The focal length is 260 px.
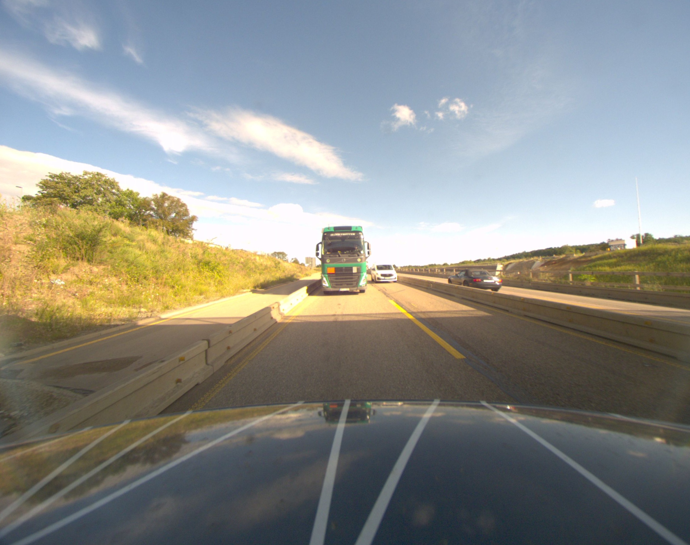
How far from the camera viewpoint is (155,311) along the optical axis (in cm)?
939

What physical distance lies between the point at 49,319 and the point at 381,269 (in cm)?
2186

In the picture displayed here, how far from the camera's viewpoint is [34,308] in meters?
8.83

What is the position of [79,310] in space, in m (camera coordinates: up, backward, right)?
(-1.41, -9.96, -9.85)

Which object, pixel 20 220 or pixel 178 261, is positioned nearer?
pixel 20 220

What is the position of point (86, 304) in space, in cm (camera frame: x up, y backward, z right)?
(-120, -1015, -979)

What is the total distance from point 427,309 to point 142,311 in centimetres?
990

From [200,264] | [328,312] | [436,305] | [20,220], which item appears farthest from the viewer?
[200,264]

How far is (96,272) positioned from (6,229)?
3.94 m

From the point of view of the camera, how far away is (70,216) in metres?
14.7

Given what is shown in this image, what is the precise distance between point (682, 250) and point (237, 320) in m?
62.3

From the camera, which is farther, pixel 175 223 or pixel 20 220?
pixel 175 223

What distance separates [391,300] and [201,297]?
9.73 metres

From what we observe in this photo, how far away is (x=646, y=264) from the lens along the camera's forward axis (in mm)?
40399

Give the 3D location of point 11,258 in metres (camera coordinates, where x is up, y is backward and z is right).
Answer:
(0.52, -10.31, -12.81)

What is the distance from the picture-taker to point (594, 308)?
9206mm

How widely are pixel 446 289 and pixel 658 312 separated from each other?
695 cm

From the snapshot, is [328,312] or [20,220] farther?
[20,220]

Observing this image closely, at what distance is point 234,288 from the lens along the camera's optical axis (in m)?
16.2

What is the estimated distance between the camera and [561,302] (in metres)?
10.8

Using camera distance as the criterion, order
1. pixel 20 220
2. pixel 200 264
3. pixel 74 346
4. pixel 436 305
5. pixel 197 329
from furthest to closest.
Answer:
pixel 200 264 → pixel 20 220 → pixel 436 305 → pixel 197 329 → pixel 74 346

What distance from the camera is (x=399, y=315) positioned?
848 cm

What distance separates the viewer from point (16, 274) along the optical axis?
948cm
